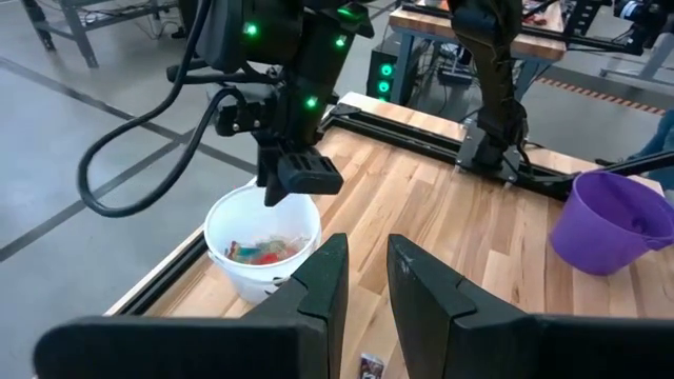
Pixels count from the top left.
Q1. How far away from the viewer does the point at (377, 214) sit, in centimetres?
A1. About 62.6 centimetres from the camera.

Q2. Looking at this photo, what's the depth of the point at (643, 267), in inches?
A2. About 22.5 inches from the camera.

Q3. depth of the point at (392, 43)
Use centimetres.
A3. 219.2 centimetres or so.

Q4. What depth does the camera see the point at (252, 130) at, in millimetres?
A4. 317 millimetres or so.

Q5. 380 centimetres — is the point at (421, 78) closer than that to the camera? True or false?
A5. True.

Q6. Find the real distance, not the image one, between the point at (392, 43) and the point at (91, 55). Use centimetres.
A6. It's about 260.7 centimetres.

